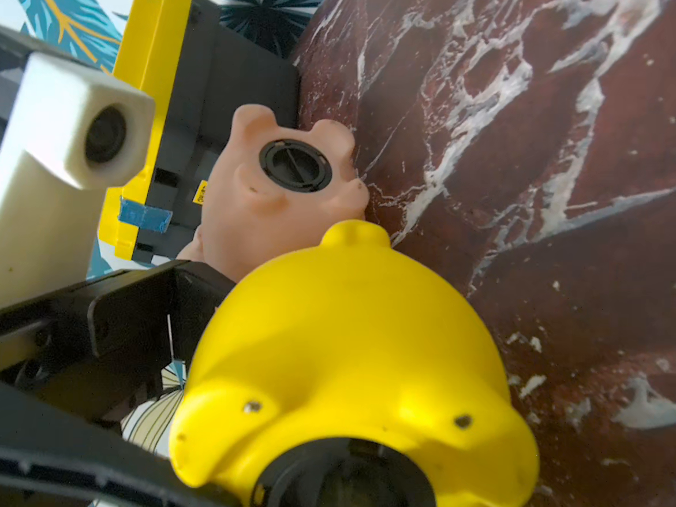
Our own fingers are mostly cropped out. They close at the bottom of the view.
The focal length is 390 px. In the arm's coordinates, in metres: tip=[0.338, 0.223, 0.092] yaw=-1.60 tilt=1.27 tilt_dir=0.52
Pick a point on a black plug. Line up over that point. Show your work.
Black plug: at (399, 506)
Where the gripper would land: (343, 492)
Gap right in the picture ≈ 0.010 m
Gap up in the picture ≈ -0.003 m
Picture right, in the arm's axes = (cos(yaw), sin(yaw)) = (cos(-1.60), sin(-1.60)) = (-0.029, -1.000)
Picture up, in the arm's axes = (-sin(yaw), cos(yaw)) = (1.000, -0.029)
Move = gap right × picture right + gap up × picture up = 0.010 × (-0.029, -1.000) + (-0.003) × (1.000, -0.029) = (-0.003, -0.010) m
New position = tip + move = (0.338, 0.223) + (-0.003, -0.010) = (0.335, 0.213) m
Distance to move = √((-0.003)² + (-0.010)²) = 0.010 m
Lined up already (within 0.02 m)? 0.010 < 0.02, so yes
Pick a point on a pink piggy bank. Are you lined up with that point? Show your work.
Pink piggy bank: at (276, 194)
Where the gripper would land: (343, 492)
Gap right in the picture ≈ -0.066 m
Gap up in the picture ≈ 0.129 m
Picture right, in the arm's axes = (cos(yaw), sin(yaw)) = (cos(-1.60), sin(-1.60)) = (-0.029, -1.000)
Picture up, in the arm's axes = (-sin(yaw), cos(yaw)) = (1.000, -0.029)
Move = gap right × picture right + gap up × picture up = -0.066 × (-0.029, -1.000) + 0.129 × (1.000, -0.029) = (0.131, 0.062) m
New position = tip + move = (0.338, 0.223) + (0.131, 0.062) = (0.469, 0.285) m
Distance to move = √(0.131² + 0.062²) = 0.145 m
Lined up (within 0.02 m)? 0.145 ≥ 0.02, so no
